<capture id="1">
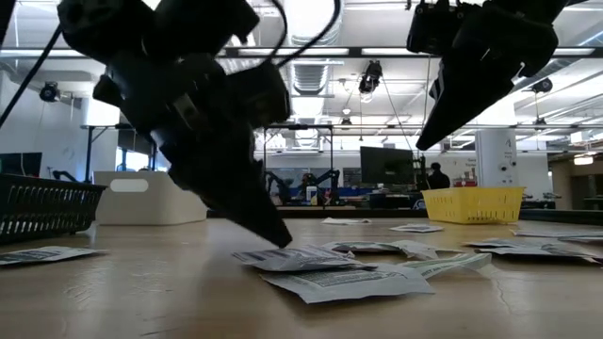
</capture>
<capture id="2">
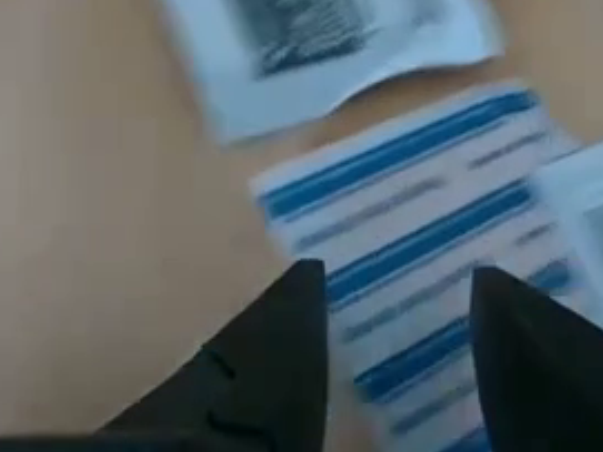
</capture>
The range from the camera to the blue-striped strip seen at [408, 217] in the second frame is 5 inches.
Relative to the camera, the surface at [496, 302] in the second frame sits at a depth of 4 inches.
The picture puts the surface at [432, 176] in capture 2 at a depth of 5 inches.
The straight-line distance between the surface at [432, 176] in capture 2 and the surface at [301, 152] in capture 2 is 1 inch.
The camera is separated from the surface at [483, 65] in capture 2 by 6 inches.
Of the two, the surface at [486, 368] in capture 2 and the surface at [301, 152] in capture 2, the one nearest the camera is the surface at [486, 368] in capture 2.
